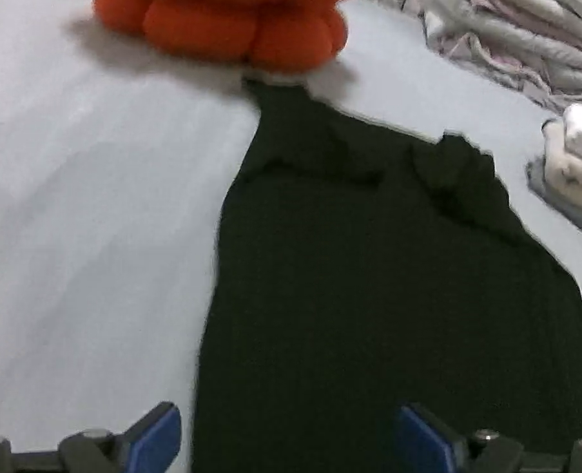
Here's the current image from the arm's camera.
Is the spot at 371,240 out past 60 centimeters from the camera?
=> no
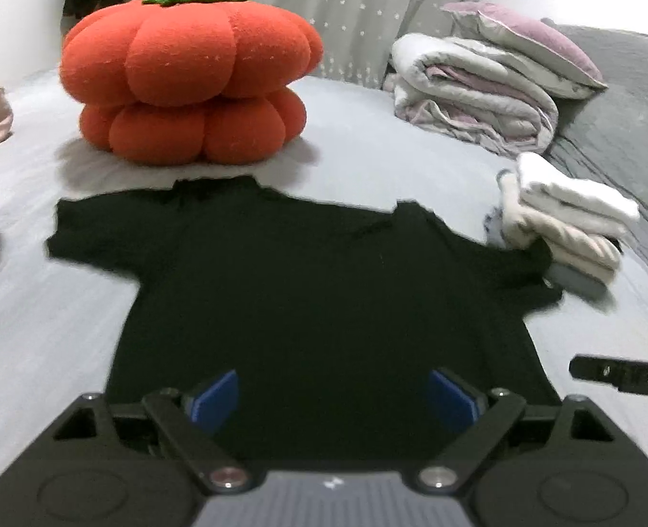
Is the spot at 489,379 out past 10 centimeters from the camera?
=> yes
